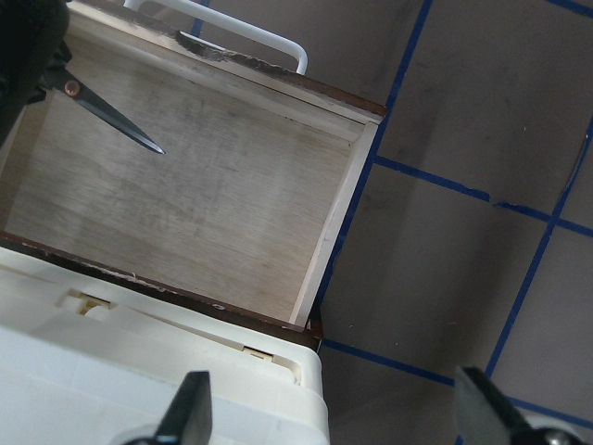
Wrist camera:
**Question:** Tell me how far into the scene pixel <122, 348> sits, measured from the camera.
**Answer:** Estimated at 242 mm.

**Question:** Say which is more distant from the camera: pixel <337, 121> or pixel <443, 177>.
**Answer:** Looks like pixel <443, 177>.

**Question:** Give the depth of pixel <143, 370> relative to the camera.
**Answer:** I'd say 228 mm.

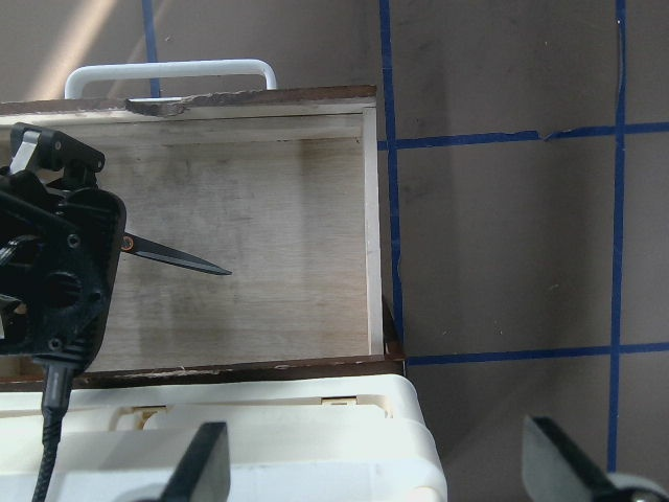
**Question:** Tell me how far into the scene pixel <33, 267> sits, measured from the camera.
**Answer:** Estimated at 232 mm.

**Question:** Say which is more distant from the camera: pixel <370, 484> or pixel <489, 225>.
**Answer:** Looks like pixel <489, 225>.

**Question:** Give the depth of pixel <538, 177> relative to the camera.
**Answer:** I'd say 499 mm.

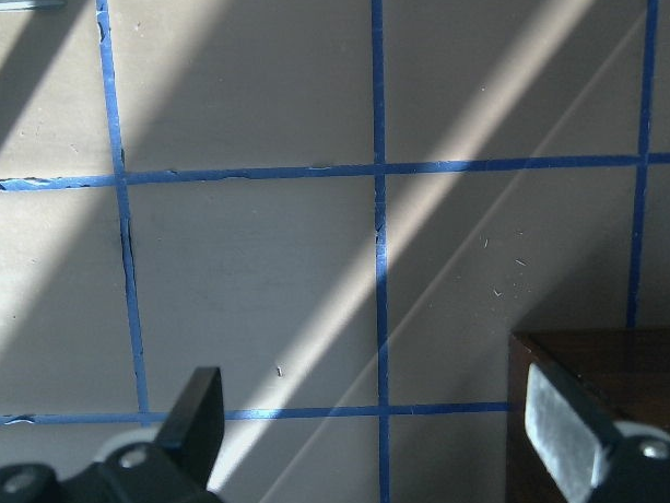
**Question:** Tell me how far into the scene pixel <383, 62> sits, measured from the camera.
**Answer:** Estimated at 444 mm.

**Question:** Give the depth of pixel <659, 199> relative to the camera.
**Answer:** I'd say 462 mm.

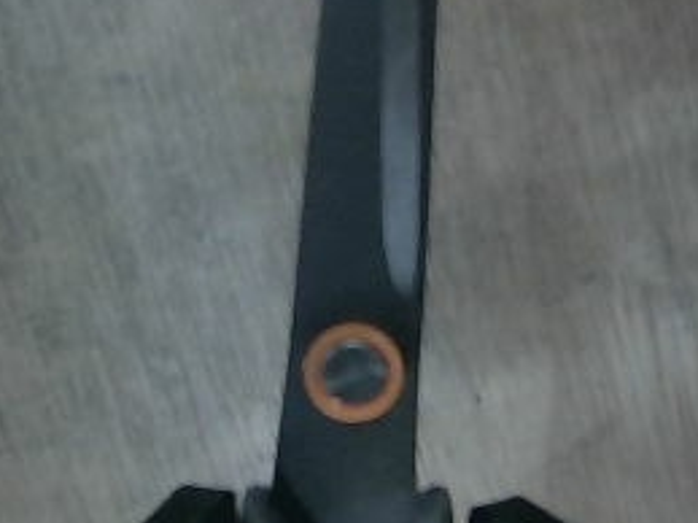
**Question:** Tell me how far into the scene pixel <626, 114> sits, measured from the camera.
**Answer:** Estimated at 174 mm.

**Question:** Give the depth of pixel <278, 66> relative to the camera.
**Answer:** I'd say 173 mm.

